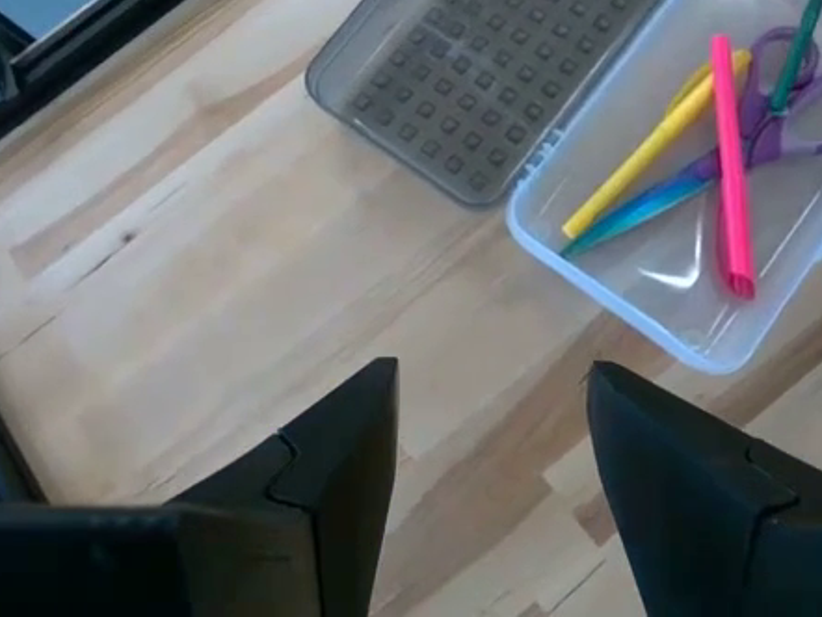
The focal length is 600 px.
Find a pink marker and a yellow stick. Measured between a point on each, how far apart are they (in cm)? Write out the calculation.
Pink marker: pixel (726, 170), depth: about 30.6 cm
Yellow stick: pixel (649, 144), depth: about 31.6 cm
Difference across the image: about 3.9 cm
Depth difference = 31.6 - 30.6 = 1.0 cm
Straight-line distance = sqrt(difference across the image^2 + depth difference^2) = sqrt(3.9^2 + 1.0^2) = 4.0 cm
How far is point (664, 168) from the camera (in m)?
0.323
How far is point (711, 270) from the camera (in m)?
0.313
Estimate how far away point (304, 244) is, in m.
0.341
